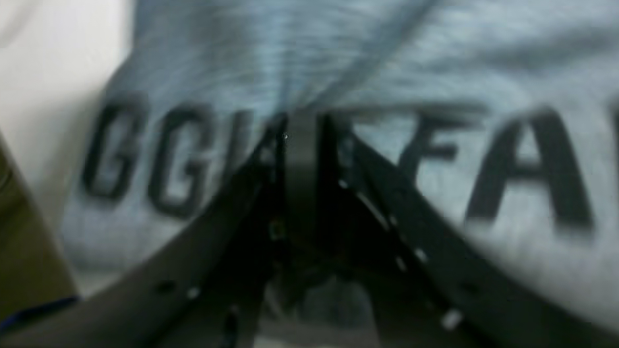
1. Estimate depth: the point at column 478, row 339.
4.8 cm.
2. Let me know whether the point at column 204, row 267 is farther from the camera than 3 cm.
Yep
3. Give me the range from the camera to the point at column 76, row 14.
That's 15.3 cm.
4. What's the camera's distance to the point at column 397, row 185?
That's 8.2 cm.
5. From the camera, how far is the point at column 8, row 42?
I'd say 16.2 cm.
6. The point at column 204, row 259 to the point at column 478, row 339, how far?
Best guess: 4.5 cm.
